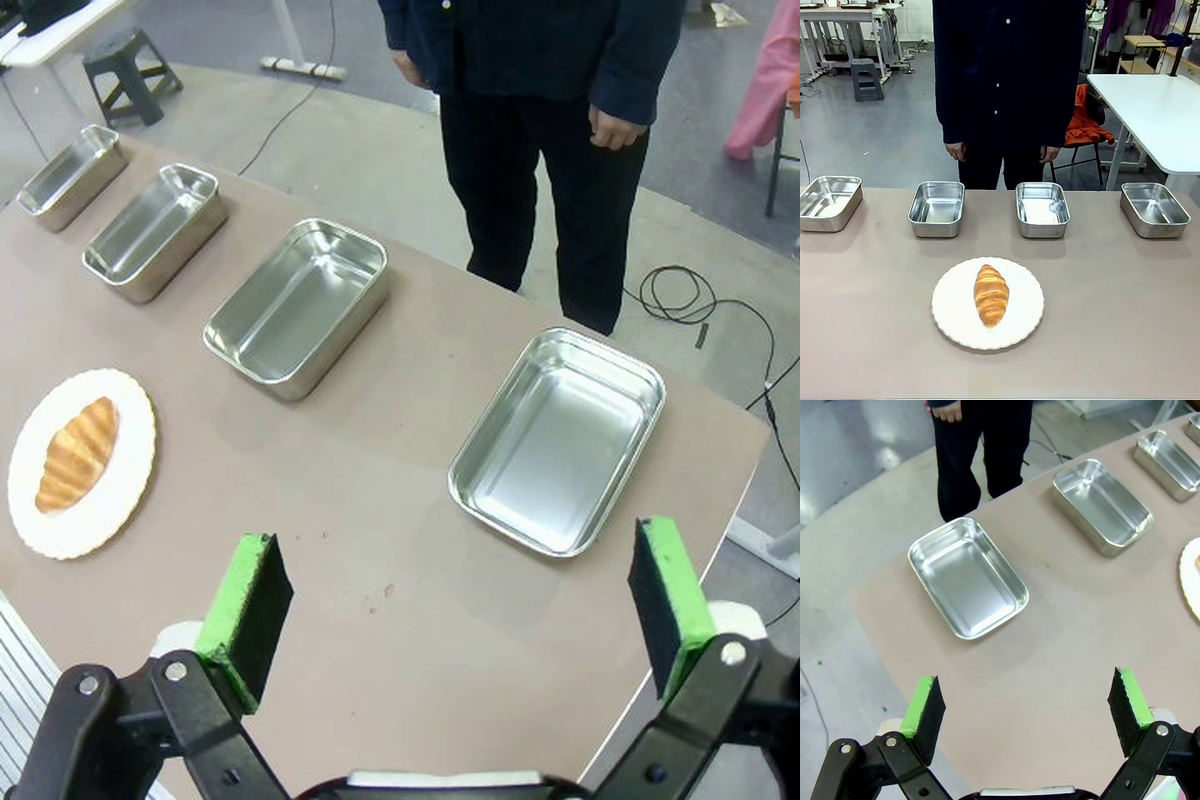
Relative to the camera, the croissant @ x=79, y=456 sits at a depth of 577 mm.
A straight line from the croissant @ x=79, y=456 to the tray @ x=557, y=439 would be 485 mm long.
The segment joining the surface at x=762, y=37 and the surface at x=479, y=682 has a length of 2994 mm.
